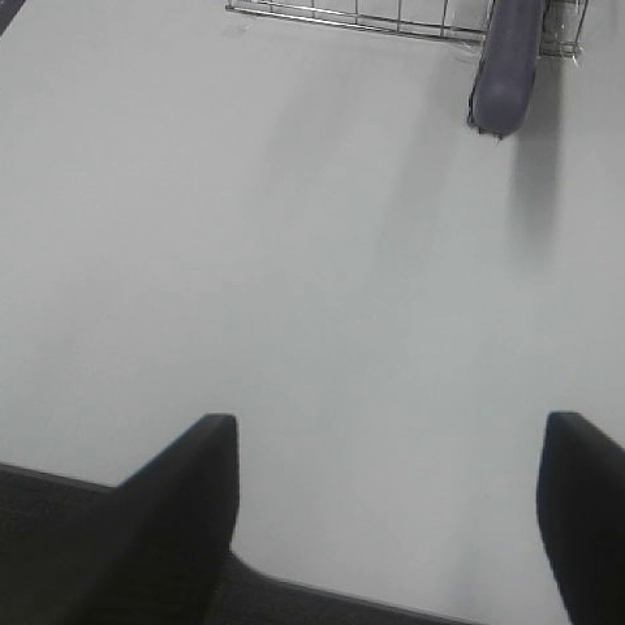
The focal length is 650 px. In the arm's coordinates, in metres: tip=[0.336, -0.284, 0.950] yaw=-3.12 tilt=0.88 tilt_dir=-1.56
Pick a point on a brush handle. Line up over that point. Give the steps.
Brush handle: at (508, 65)
Going straight down, the gripper lands at: (370, 585)
Gap right in the image ≈ 0.064 m
Gap up in the image ≈ 0.222 m
Image right, in the arm's axes = (cos(yaw), sin(yaw)) = (cos(-3.12), sin(-3.12)) = (-1.000, -0.022)
Image up, in the arm's axes = (-sin(yaw), cos(yaw)) = (0.022, -1.000)
Move = gap right × image right + gap up × image up = 0.064 × (-1.000, -0.022) + 0.222 × (0.022, -1.000) = (-0.059, -0.223) m
New position = tip + move = (0.336, -0.284) + (-0.059, -0.223) = (0.277, -0.507) m
Length of the move = √((-0.059)² + (-0.223)²) = 0.231 m
Already lined up (within 0.02 m)? 0.231 ≥ 0.02, so no
